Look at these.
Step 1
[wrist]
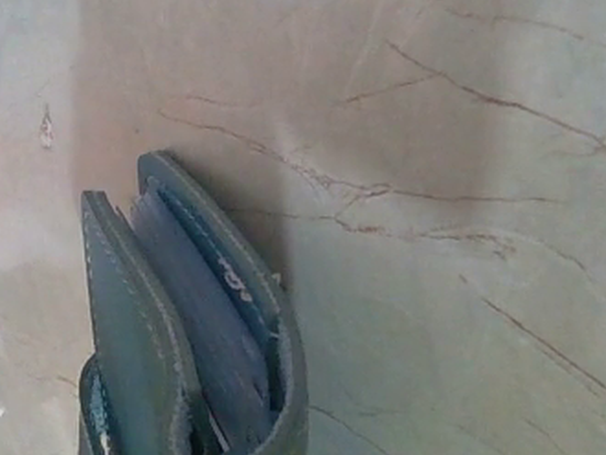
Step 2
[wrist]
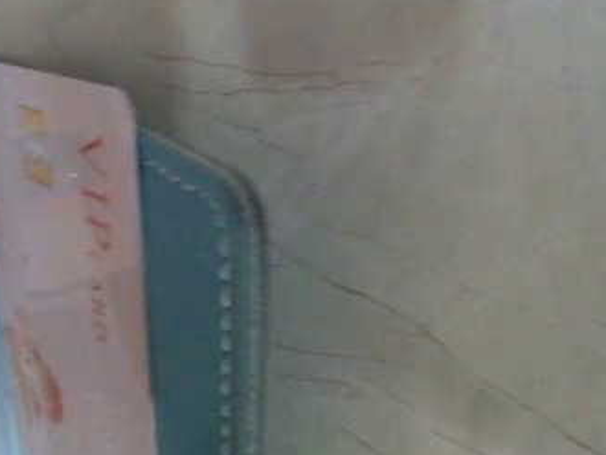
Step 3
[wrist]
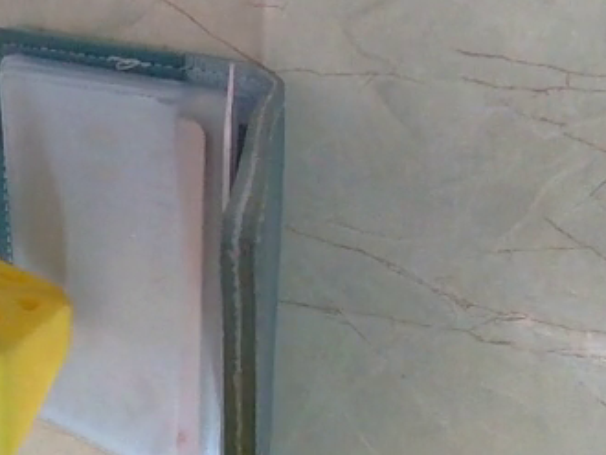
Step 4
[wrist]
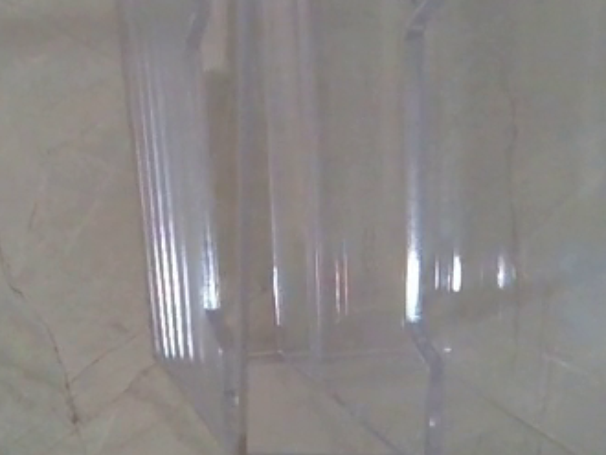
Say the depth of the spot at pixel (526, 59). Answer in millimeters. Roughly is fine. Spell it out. One hundred sixty-five millimetres
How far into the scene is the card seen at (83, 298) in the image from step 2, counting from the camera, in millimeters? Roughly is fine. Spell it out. One hundred fifteen millimetres
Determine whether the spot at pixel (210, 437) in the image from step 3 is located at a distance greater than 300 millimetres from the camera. No
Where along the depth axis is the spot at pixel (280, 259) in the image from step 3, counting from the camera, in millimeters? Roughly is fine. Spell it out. One hundred fifty-four millimetres
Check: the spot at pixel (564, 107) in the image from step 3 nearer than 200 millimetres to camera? Yes
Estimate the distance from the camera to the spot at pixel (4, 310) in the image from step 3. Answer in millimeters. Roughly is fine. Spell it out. One hundred forty-one millimetres
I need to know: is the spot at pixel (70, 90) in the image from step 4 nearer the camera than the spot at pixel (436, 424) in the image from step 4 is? Yes
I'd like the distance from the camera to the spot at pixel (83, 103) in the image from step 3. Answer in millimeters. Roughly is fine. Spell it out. One hundred fifty-seven millimetres
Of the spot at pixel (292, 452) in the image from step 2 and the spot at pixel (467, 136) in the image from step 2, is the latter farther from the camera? No
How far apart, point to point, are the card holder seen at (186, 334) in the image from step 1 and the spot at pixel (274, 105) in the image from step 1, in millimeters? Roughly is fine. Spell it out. Thirty-eight millimetres
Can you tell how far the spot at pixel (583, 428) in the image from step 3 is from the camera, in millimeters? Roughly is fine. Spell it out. One hundred thirty-three millimetres
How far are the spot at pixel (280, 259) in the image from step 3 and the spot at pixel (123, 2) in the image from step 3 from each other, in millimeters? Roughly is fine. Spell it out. Sixty-five millimetres
